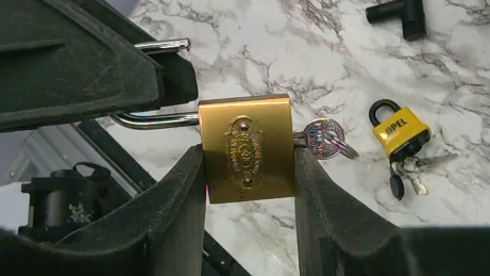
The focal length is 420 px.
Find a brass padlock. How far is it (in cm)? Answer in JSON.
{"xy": [248, 139], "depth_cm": 14.0}
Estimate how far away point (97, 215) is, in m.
0.490
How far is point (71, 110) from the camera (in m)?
0.127
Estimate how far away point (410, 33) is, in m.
0.453
